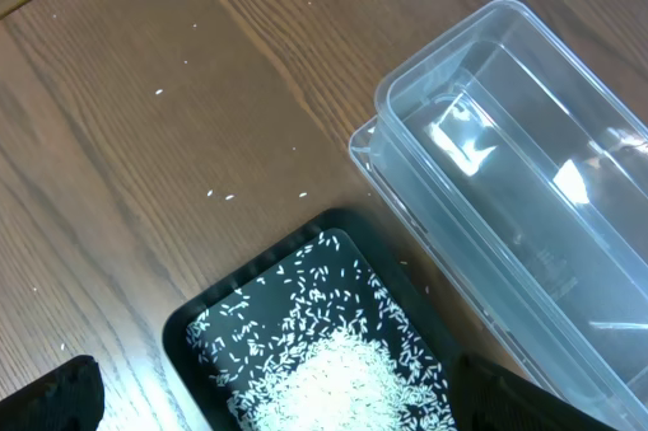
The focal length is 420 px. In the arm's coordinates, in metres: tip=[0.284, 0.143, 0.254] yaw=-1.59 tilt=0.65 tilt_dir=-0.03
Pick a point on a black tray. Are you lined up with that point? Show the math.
Black tray: pixel (338, 218)
Going straight down, the gripper lands at: (265, 327)
Gap right in the picture ≈ 0.063 m
Gap up in the picture ≈ 0.097 m
Picture right, in the arm's axes = (cos(yaw), sin(yaw)) = (cos(-1.59), sin(-1.59)) = (-0.019, -1.000)
Picture up, in the arm's axes = (-sin(yaw), cos(yaw)) = (1.000, -0.019)
Move = gap right * picture right + gap up * picture up = 0.063 * (-0.019, -1.000) + 0.097 * (1.000, -0.019) = (0.096, -0.065) m
Goal = tip + move = (0.284, 0.143) + (0.096, -0.065) = (0.380, 0.078) m
Distance to move = sqrt(0.096^2 + (-0.065)^2) = 0.116 m
Lined up (within 0.02 m)? 0.116 >= 0.02, so no
